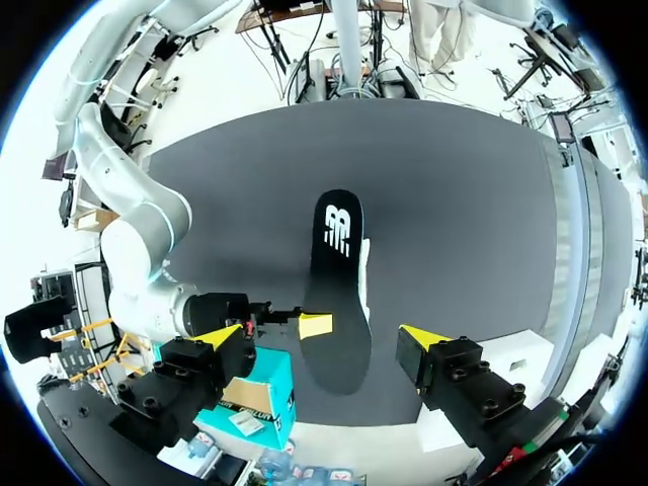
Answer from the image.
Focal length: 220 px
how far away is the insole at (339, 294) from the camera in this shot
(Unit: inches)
9 inches
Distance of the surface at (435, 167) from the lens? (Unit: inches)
18 inches
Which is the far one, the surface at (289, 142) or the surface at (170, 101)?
the surface at (170, 101)
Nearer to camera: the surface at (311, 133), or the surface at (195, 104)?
the surface at (311, 133)
